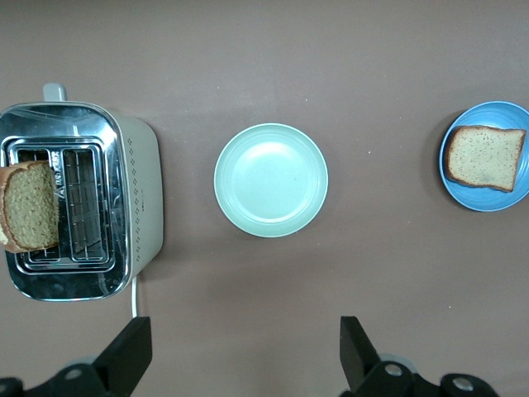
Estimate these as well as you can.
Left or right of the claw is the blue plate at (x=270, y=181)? Going by the photo, right.
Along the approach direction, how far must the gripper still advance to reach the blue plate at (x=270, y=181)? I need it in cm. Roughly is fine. Around 42 centimeters forward.
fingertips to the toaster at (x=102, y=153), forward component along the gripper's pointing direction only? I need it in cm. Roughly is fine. Roughly 23 centimeters.
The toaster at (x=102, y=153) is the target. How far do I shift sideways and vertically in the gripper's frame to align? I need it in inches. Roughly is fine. Go 7 inches left and 4 inches up.
